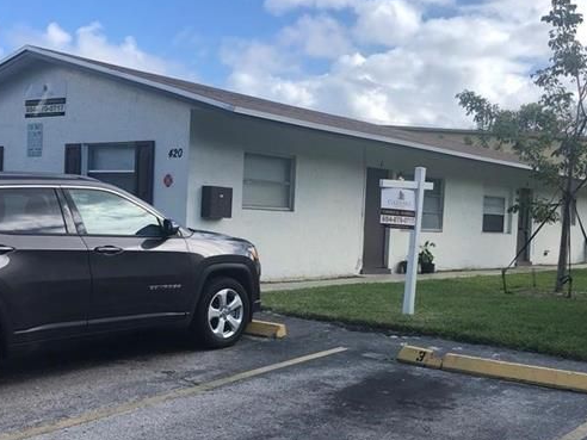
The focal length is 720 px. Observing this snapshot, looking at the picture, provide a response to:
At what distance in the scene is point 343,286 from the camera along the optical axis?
1283 cm

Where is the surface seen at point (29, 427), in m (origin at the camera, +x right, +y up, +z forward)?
(-1.85, -1.45, 5.05)

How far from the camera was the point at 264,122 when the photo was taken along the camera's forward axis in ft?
39.3

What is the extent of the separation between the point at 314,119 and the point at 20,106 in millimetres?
5843

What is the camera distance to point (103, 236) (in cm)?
652

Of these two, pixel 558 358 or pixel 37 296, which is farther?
pixel 558 358

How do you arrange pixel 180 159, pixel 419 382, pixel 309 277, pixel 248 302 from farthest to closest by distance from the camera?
pixel 309 277 → pixel 180 159 → pixel 248 302 → pixel 419 382

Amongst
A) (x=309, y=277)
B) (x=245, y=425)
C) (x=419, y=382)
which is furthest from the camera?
(x=309, y=277)

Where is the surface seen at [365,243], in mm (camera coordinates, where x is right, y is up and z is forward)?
(1562, -519, 15610)

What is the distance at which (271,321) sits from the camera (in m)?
9.36

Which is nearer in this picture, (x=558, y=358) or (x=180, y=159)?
(x=558, y=358)

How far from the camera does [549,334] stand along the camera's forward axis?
8403 mm

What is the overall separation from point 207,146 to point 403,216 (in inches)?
156

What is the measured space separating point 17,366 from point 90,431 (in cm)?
209

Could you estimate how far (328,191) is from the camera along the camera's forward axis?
14.5 metres

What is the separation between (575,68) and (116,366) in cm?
929

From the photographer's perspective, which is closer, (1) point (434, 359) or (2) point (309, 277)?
(1) point (434, 359)

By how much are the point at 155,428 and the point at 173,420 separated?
0.71ft

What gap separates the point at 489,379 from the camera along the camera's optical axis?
21.6 ft

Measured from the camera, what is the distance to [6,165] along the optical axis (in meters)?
14.8

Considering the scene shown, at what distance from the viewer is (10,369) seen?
6638 mm

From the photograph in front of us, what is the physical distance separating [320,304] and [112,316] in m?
4.35

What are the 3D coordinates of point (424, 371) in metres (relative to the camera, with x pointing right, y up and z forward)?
(1.25, -1.45, 6.86)
